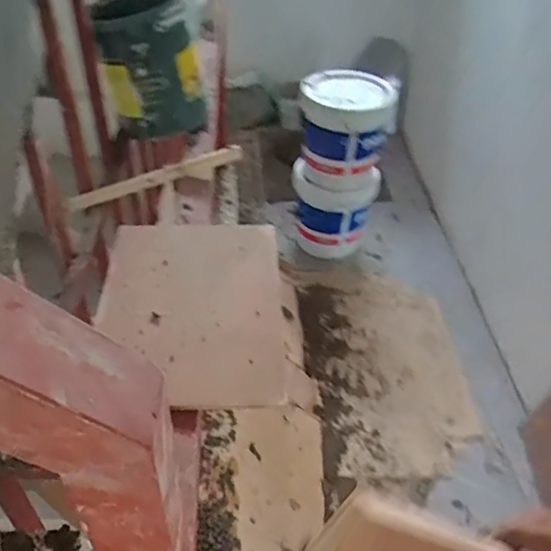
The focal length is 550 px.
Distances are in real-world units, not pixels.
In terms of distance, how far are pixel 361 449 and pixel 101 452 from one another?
141.6 centimetres

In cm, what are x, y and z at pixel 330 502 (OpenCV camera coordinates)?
(14.7, 60.5, 144.7)

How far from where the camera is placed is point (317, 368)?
1.776 metres

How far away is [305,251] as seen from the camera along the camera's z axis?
218.5 centimetres

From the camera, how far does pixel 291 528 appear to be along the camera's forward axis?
1.297 m

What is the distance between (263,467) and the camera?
1341mm

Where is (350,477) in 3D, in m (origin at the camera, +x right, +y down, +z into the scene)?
(0.205, 0.553, 1.491)

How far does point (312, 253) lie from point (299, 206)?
0.193 metres

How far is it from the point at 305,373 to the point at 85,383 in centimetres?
149.4

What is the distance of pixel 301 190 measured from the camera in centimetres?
193.8

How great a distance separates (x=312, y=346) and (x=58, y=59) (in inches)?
50.94

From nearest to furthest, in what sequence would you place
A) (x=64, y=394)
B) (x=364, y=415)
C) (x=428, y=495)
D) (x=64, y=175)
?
(x=64, y=394)
(x=64, y=175)
(x=428, y=495)
(x=364, y=415)

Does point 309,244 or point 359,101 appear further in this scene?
point 309,244

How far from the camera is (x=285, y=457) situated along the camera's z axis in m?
1.433

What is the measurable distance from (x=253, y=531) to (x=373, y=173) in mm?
1204

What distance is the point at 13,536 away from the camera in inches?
19.38

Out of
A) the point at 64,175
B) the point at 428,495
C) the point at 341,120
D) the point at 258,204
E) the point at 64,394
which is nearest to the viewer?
the point at 64,394

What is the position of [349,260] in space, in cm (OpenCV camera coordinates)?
(28.4, -5.6, 211.6)

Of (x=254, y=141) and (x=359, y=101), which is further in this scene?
(x=254, y=141)

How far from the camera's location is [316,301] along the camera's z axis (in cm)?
197.7

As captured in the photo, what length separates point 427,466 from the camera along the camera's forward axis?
159.4cm

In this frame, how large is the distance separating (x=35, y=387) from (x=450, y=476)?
150.7 centimetres

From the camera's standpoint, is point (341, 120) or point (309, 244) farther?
point (309, 244)
